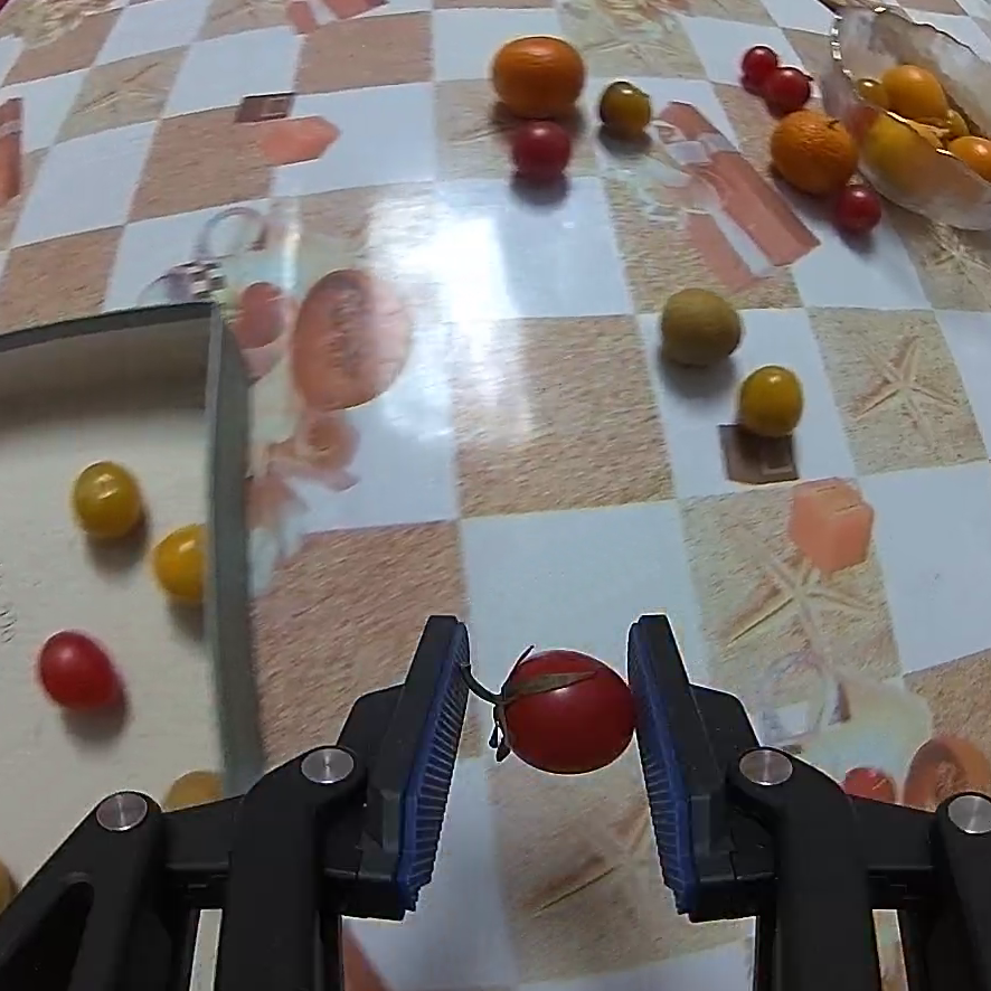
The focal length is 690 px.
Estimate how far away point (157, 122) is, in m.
0.252
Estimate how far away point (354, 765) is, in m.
0.078
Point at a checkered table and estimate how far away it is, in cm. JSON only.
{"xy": [431, 321], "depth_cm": 22.0}
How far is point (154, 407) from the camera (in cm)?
19.5
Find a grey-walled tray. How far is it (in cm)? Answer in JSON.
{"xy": [224, 478], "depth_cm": 16.8}
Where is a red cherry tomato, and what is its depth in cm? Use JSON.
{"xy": [573, 709], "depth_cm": 11.1}
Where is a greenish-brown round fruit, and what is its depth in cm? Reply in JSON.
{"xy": [699, 327], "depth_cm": 20.6}
